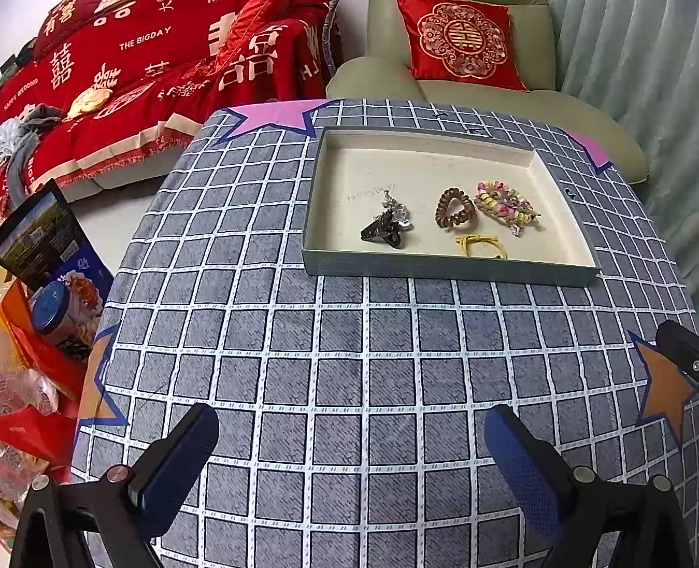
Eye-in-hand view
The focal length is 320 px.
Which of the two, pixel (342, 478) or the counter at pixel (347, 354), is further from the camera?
counter at pixel (347, 354)
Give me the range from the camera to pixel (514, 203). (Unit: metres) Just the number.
0.323
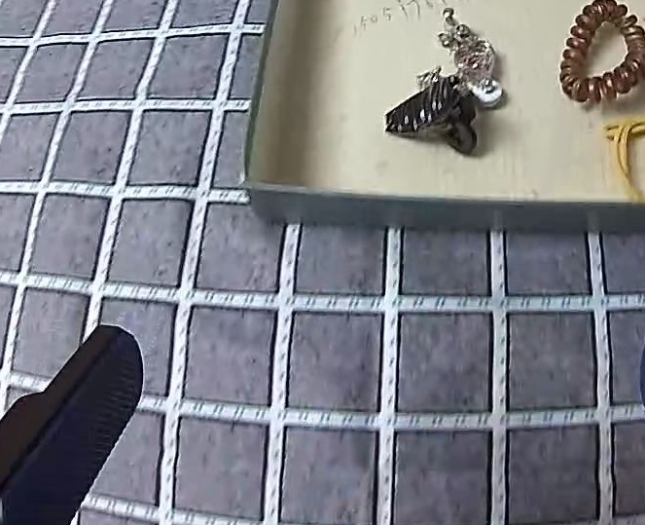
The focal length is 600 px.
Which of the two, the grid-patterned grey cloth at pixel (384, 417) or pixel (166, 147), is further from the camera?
pixel (166, 147)
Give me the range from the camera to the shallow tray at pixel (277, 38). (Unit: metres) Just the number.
0.239
